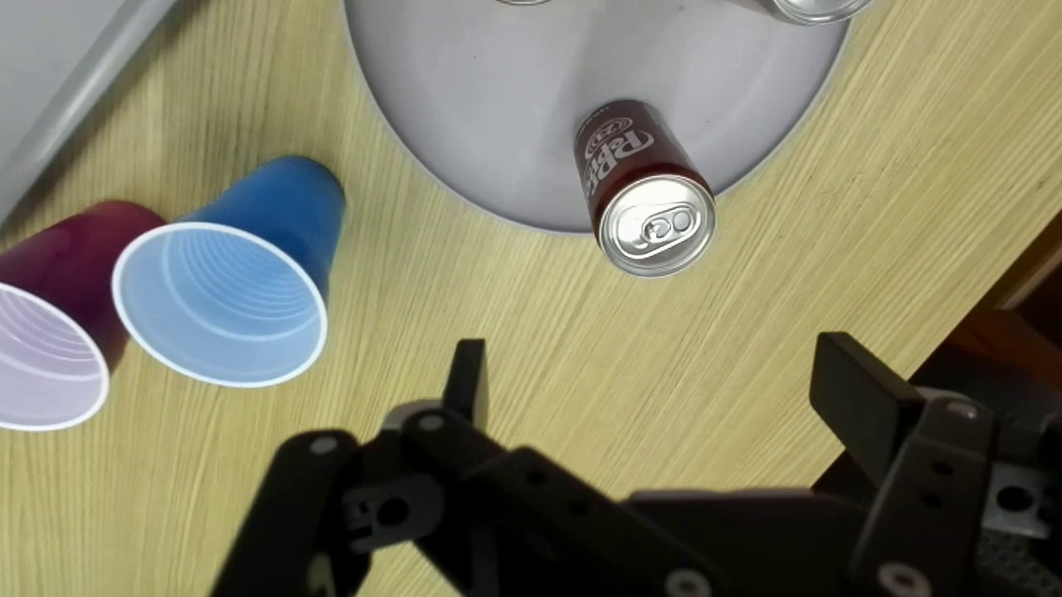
[request] I want to know how far the red can at [650, 204] is from the camera. [m] Round it.
[reply] 0.27
[request] How wide is the red can at [650, 204] from the gripper's point of view? [m] Round it.
[reply] 0.05
